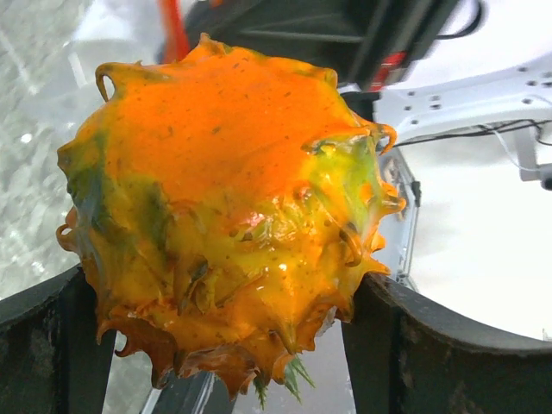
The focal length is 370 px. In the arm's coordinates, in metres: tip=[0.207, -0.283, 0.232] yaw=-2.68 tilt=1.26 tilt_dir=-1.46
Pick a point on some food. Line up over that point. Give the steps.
Food: pixel (233, 198)
Where the gripper would land: (37, 268)
Gap right in the image ≈ -0.055 m (measured parallel to the ground, though from here the point appears right of the landing spot)
Gap up in the image ≈ 0.003 m
Image right, in the arm's axes = (cos(yaw), sin(yaw)) = (cos(-2.68), sin(-2.68)) = (-0.895, -0.445)
Image up, in the arm's axes = (-sin(yaw), cos(yaw)) = (0.445, -0.895)
Move = gap right × image right + gap up × image up = -0.055 × (-0.895, -0.445) + 0.003 × (0.445, -0.895) = (0.051, 0.022) m
New position = tip + move = (0.207, -0.283) + (0.051, 0.022) = (0.258, -0.261) m
Length of the move = √(0.051² + 0.022²) = 0.056 m
Already lined up (within 0.02 m)? 0.056 ≥ 0.02, so no
